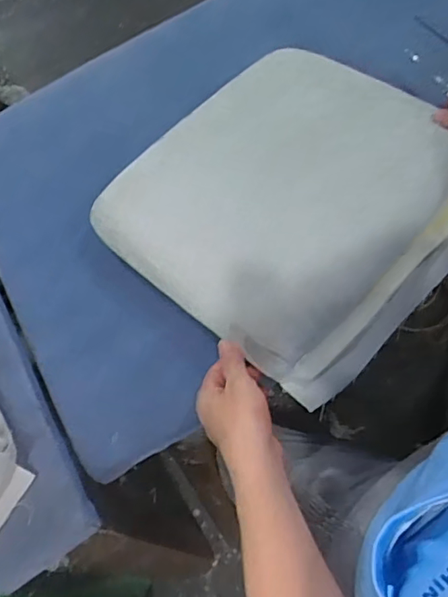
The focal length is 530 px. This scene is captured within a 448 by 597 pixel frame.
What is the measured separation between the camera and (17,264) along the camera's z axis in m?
0.826

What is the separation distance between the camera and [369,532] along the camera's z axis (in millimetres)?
554

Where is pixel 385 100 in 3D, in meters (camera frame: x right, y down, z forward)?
(0.217, -0.265, 0.686)

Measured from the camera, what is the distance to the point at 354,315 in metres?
0.619

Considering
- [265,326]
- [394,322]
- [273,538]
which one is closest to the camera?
[273,538]

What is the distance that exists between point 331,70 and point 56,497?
25.00 inches

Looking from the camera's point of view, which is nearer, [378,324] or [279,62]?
[378,324]

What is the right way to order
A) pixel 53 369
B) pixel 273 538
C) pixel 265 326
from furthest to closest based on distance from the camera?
pixel 53 369
pixel 265 326
pixel 273 538

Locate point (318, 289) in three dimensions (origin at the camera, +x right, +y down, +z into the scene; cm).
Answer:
(11.0, -1.0, 61.0)

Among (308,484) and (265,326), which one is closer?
(265,326)

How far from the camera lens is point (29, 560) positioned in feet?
1.828

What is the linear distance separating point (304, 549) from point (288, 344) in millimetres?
209

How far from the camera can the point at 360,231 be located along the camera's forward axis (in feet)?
2.102

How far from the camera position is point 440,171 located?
65.0cm

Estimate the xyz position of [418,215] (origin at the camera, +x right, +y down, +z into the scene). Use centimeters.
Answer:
(24.4, -10.4, 64.6)

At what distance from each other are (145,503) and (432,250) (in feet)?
3.091

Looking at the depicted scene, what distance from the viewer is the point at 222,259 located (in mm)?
629

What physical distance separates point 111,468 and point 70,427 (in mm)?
74

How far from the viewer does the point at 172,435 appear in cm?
63.6

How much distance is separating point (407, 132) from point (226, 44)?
2.174 ft

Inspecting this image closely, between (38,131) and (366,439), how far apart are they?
0.995 meters

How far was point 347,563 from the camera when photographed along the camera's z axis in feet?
1.858

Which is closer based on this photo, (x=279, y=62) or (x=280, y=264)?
(x=280, y=264)
